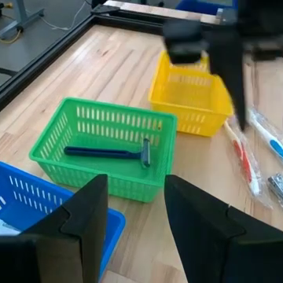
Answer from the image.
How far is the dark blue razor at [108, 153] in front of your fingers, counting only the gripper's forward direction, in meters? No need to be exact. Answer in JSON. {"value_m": 0.22}
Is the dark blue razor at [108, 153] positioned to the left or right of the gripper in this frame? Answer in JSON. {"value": "left"}
